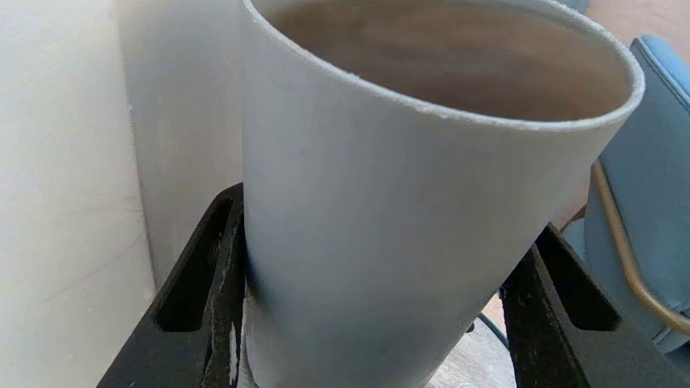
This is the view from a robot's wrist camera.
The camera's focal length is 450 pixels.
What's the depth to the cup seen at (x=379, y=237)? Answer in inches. Looks like 2.6in.
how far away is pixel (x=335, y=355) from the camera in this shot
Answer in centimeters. I'd estimate 9.1cm.
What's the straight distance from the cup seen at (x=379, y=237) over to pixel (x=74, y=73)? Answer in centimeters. About 5.9cm.
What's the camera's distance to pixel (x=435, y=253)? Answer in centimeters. It's about 6.7cm away.
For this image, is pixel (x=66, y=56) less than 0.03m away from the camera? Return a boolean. false
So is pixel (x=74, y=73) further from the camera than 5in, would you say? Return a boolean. false
